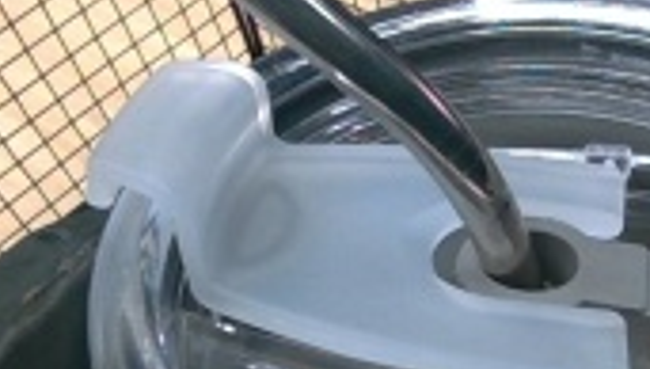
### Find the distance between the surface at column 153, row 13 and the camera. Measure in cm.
45.0 centimeters.

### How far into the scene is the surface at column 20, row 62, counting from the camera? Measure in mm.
452 millimeters.

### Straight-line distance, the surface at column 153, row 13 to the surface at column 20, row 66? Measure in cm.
7.1 centimeters.

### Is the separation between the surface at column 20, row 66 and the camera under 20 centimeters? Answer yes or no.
No.

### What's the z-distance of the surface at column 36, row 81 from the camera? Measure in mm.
434 millimeters.

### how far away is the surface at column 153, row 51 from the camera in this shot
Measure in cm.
43.7 centimeters.

